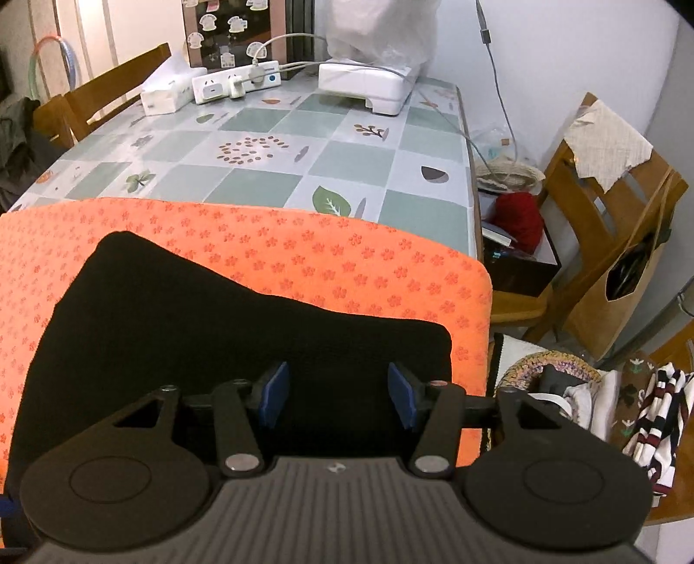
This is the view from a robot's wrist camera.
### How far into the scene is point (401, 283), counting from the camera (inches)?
10.4 in

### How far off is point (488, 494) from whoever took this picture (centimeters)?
4.4 cm

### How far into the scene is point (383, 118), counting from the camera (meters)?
0.488 m

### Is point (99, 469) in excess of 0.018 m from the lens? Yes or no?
yes

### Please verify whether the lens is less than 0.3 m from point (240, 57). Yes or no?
no

